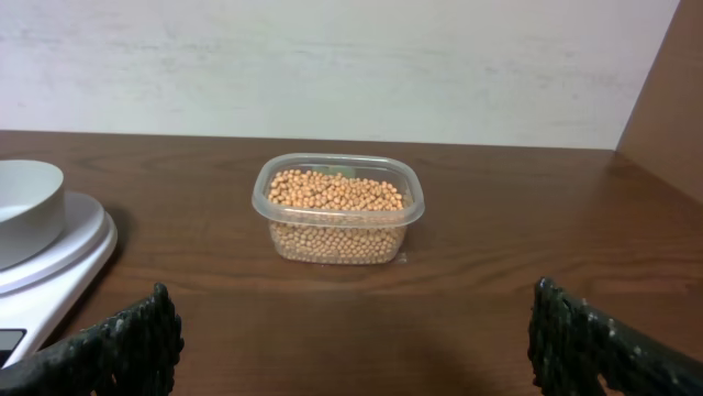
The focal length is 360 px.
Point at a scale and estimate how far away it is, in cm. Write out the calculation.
Position in the image: (45, 282)
Opposite edges: (20, 262), (73, 303)
Span in the image = sqrt((73 - 20)**2 + (303 - 262)**2) = 67 px
Actual span ~ 4.9 cm
Distance = focal length * actual span / span in the image = 360 * 4.9 / 67 = 26.3 cm
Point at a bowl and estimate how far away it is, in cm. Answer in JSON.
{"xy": [33, 212], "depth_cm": 26.4}
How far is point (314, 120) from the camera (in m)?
0.603
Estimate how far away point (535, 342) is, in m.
0.088
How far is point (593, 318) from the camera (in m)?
0.070
